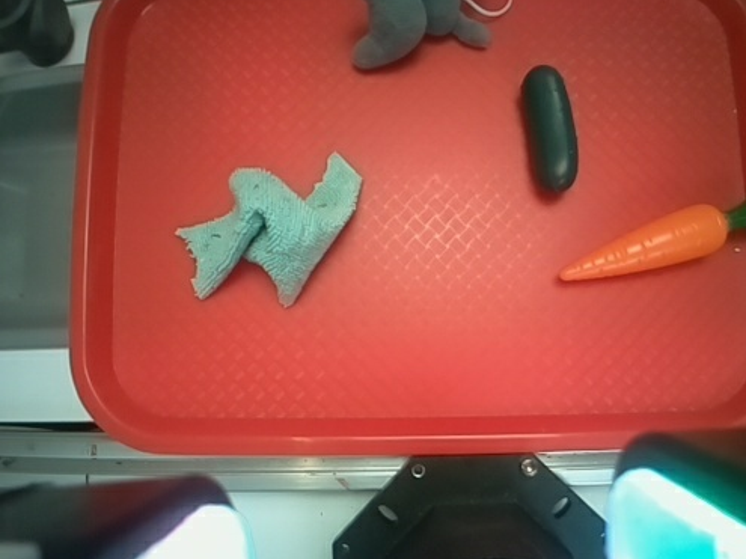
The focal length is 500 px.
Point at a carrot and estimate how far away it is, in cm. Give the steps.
Position in the image: (650, 241)
Edge pixels: (661, 219), (676, 263)
Span in pixels = √((676 - 661)² + (263 - 219)²) = 46 px
Actual span ≈ 2.6 cm
Depth = focal length × actual span / span in pixels = 500 × 2.6 / 46 = 28.3 cm
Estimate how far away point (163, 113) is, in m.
0.282
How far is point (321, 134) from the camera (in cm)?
28.3
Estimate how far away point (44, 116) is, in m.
0.283
